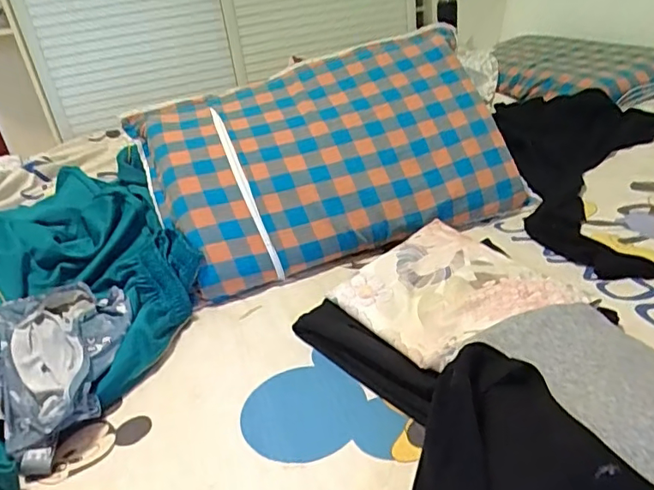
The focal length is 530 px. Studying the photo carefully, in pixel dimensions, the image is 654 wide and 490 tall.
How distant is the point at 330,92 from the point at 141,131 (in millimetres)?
351

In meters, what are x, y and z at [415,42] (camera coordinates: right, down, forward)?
(0.178, -0.409, 1.074)

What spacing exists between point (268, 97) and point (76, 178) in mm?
386

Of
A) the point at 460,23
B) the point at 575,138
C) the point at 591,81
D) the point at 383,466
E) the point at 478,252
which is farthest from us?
the point at 460,23

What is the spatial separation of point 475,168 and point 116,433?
68.8cm

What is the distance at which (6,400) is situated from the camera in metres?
0.595

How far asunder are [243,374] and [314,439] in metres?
0.134

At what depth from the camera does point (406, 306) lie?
674 mm

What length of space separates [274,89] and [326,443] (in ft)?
2.232

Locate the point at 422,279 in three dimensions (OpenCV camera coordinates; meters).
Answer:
(0.125, 0.046, 0.701)

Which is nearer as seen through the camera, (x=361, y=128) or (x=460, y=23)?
(x=361, y=128)

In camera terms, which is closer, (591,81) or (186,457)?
(186,457)

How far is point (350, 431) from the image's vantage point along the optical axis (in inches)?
22.26

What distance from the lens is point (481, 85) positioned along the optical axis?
1.532 m

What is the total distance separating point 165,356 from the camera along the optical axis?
2.293 feet

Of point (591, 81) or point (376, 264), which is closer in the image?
point (376, 264)

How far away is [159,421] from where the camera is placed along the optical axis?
1.989 feet

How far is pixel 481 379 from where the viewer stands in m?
0.417

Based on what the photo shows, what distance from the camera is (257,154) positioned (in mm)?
889

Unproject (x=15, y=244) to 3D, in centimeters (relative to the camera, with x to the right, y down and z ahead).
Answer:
(-47.7, -0.1, 81.4)

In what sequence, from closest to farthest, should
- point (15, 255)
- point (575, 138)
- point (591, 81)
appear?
1. point (15, 255)
2. point (575, 138)
3. point (591, 81)

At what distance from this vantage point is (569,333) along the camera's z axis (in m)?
0.474

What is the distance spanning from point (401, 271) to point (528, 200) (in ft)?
1.238
